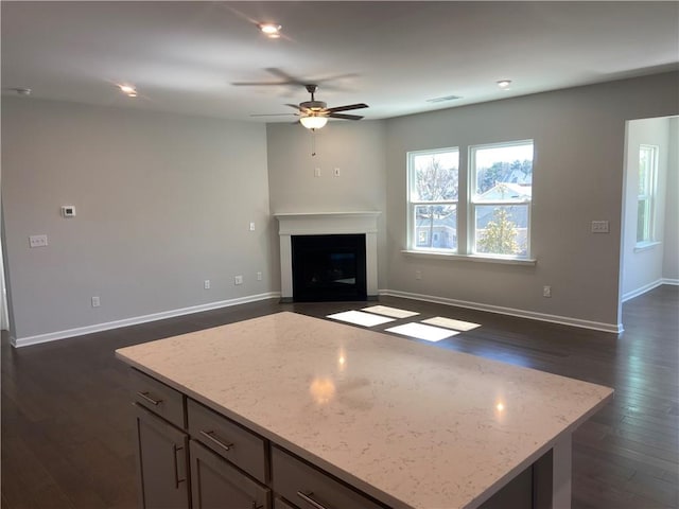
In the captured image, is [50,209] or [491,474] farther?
[50,209]

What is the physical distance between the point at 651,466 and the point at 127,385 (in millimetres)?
3754

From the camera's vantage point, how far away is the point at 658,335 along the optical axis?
5.04 metres

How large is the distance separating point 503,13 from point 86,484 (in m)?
3.67

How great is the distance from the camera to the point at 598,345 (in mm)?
4715

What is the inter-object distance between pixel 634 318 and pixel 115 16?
20.0ft

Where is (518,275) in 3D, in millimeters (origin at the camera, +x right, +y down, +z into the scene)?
(2198, 254, 5867)

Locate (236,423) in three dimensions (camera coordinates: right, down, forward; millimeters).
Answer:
(-310, 507, 1430)

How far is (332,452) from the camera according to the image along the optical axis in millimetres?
1142

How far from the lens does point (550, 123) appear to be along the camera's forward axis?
17.8 feet

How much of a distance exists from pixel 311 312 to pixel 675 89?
460 centimetres

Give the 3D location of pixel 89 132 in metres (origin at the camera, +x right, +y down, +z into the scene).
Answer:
(-2.86, -1.40, 5.46)

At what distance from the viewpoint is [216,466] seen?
5.01ft

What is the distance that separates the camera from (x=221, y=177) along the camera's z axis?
21.8ft

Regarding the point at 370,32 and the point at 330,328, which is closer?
the point at 330,328

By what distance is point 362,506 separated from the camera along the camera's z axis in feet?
3.49

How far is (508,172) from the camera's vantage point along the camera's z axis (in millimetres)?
5918

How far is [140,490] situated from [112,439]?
3.90ft

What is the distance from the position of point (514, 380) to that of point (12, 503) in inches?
100

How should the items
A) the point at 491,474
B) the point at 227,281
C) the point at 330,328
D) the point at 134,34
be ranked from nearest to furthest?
the point at 491,474 < the point at 330,328 < the point at 134,34 < the point at 227,281

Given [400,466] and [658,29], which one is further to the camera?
[658,29]

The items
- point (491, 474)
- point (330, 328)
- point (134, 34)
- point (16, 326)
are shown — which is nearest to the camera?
point (491, 474)

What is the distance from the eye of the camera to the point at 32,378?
4.18 metres
